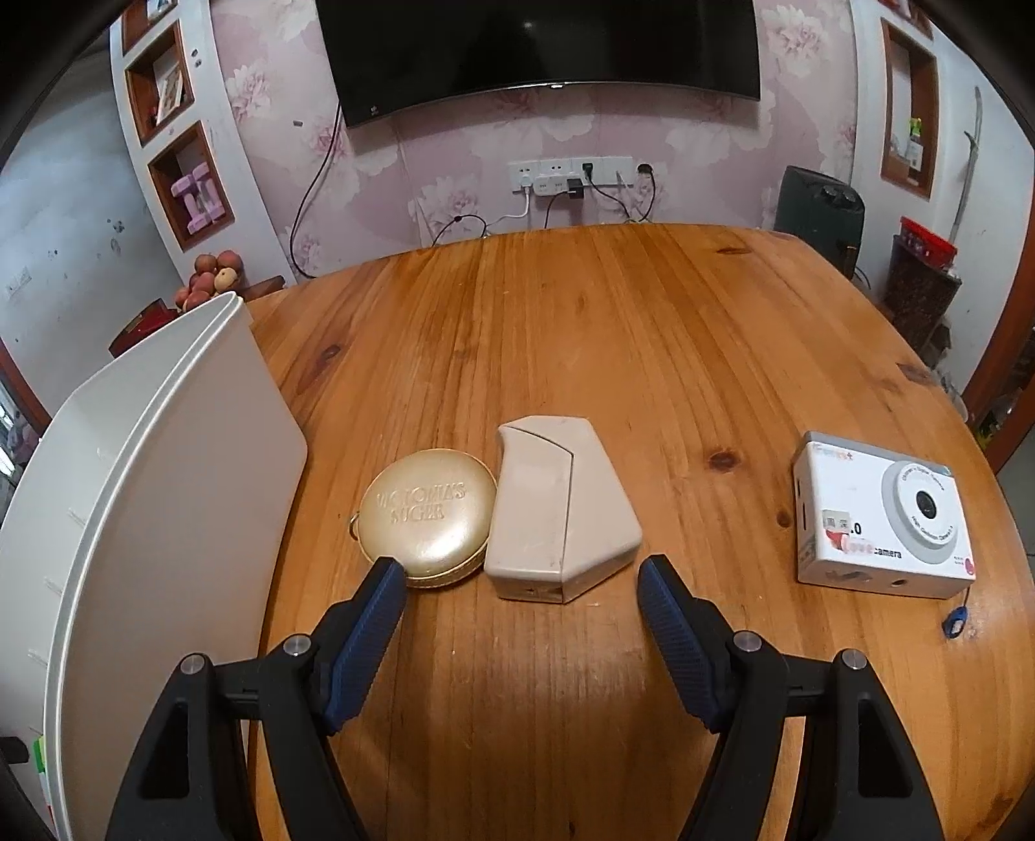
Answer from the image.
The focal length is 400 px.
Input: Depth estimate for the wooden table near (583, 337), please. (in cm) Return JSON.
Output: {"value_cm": 21.3}
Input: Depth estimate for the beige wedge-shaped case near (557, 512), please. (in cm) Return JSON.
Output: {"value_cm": 11.9}
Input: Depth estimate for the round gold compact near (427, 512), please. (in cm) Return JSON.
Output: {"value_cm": 13.3}
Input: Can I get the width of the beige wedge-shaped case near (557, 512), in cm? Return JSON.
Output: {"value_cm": 4.4}
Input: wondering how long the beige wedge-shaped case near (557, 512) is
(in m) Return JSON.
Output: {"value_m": 0.064}
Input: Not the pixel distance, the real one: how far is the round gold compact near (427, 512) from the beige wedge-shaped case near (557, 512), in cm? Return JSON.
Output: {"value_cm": 4.5}
